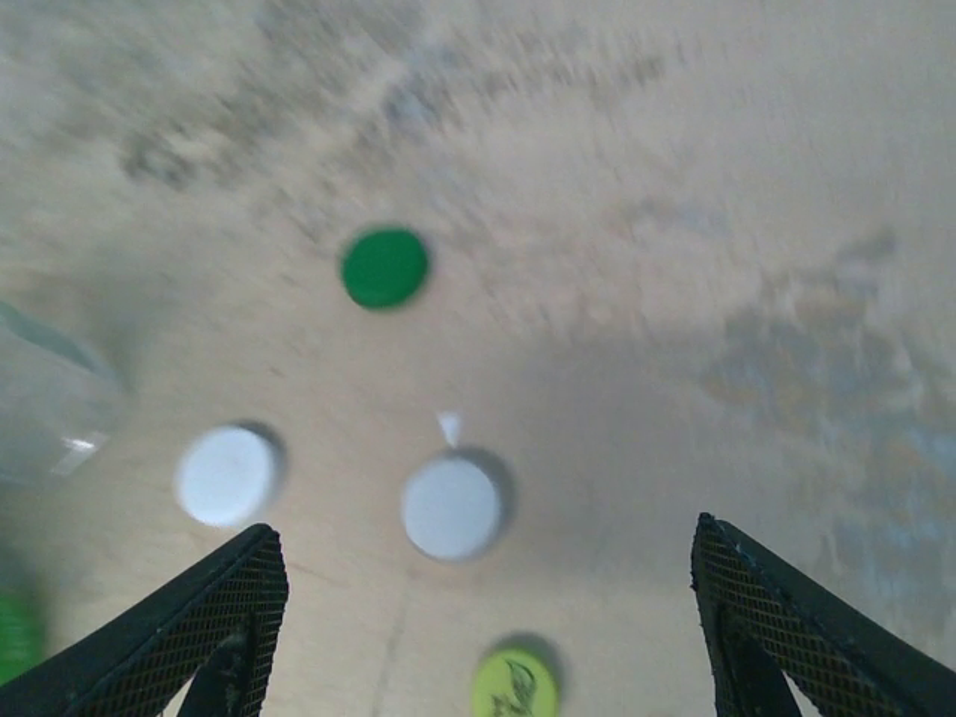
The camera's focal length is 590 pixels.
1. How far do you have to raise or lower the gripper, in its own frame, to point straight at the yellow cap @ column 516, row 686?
Go 11.5cm down.
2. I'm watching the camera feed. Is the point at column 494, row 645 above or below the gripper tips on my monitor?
In the 2D image, the point at column 494, row 645 is below the gripper tips.
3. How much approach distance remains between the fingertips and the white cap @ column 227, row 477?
I'd say 11.2cm.
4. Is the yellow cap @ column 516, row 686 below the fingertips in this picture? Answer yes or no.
Yes.
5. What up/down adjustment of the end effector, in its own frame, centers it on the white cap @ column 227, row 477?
Move 7.7cm down.
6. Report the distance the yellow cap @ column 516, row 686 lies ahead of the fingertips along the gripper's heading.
About 5.1cm, forward only.
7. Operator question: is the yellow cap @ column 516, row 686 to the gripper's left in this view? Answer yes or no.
No.
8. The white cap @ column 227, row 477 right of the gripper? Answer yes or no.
No.
